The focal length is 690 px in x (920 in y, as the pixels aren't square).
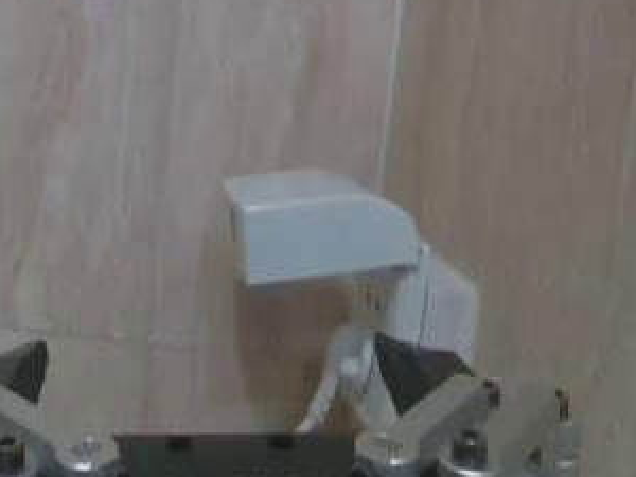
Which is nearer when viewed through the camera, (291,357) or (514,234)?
(514,234)

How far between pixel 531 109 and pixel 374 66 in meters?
0.142

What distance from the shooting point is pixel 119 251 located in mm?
490

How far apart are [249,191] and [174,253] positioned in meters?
0.090

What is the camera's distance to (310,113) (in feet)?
1.719

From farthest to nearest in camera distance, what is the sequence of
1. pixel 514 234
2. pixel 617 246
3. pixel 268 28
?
pixel 268 28 → pixel 514 234 → pixel 617 246

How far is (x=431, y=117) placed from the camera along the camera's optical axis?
52.5 cm

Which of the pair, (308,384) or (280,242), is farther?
(308,384)

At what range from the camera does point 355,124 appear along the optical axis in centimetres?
53.5

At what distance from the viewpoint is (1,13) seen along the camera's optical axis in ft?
1.492

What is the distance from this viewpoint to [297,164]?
0.525 meters

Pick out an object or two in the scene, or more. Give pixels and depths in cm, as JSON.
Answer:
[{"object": "wall box", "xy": [321, 227], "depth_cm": 42.0}]

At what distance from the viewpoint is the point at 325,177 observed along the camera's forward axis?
479 mm

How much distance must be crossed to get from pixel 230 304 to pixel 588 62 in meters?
0.264

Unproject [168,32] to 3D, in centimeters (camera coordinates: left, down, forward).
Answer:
(11.0, -11.4, 49.0)

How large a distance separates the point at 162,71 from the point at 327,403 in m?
0.213

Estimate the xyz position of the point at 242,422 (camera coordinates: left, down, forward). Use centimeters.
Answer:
(5.8, 10.2, 52.3)

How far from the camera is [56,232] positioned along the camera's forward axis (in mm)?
477
